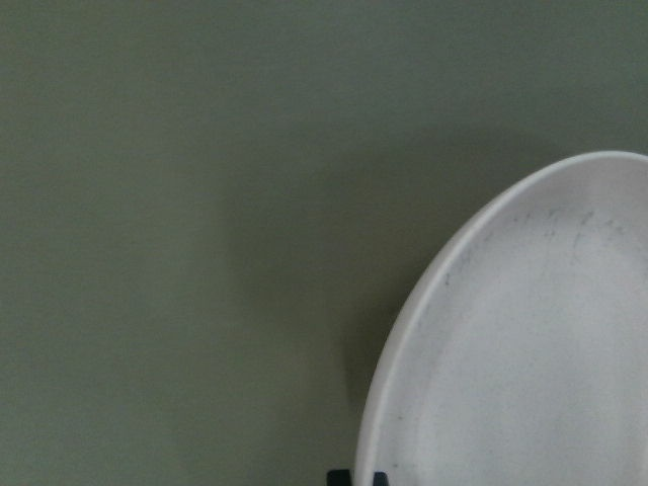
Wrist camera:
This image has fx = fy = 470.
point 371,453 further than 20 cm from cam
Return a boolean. False
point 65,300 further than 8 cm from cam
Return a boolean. True
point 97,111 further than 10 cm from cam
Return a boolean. True
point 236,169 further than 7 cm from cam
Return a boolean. True
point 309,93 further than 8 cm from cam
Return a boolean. True
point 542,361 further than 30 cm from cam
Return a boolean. False
